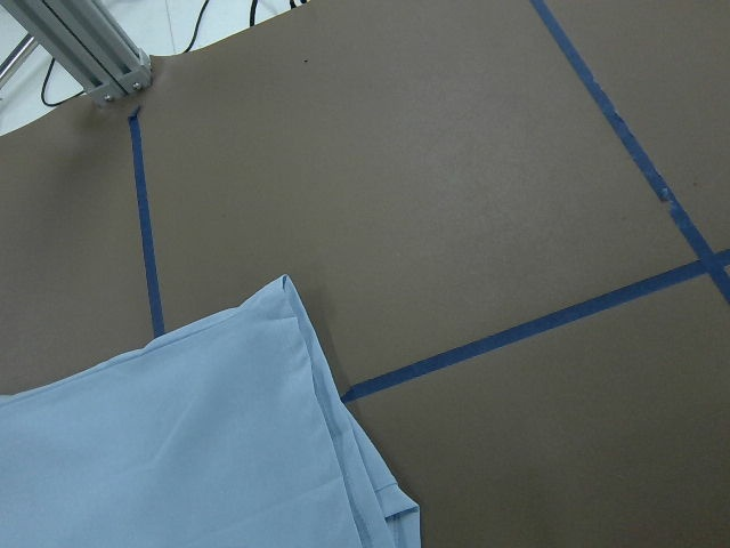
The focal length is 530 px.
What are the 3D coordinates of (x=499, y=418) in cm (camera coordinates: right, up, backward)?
(8.6, -9.5, -34.2)

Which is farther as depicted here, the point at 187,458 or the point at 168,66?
the point at 168,66

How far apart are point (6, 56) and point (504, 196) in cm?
83.7

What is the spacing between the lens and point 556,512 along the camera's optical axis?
0.314m

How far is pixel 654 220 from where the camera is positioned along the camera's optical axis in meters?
0.369

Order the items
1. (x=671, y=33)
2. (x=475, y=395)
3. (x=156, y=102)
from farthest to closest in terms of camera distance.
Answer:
(x=156, y=102) > (x=671, y=33) > (x=475, y=395)

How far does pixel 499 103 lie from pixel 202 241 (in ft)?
0.910

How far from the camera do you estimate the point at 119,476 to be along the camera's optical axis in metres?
0.385

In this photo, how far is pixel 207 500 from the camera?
0.365 m

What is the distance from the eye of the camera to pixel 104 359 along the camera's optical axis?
1.418 feet

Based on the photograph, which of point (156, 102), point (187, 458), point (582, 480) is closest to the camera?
point (582, 480)

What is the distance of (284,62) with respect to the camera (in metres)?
0.519

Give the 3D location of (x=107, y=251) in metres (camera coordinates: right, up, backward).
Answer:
(-0.234, 0.019, -0.477)

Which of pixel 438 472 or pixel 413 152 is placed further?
pixel 413 152

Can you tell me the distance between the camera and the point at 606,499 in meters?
0.311

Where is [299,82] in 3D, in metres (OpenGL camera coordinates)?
(-0.064, 0.181, -0.503)

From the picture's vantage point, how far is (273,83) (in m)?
0.511

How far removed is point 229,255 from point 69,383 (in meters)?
0.166

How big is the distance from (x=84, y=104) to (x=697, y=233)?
586 millimetres

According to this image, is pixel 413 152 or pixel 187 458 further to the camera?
pixel 413 152

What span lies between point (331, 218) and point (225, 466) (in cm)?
20.4

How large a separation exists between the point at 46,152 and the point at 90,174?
0.241ft

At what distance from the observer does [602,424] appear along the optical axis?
1.072 feet
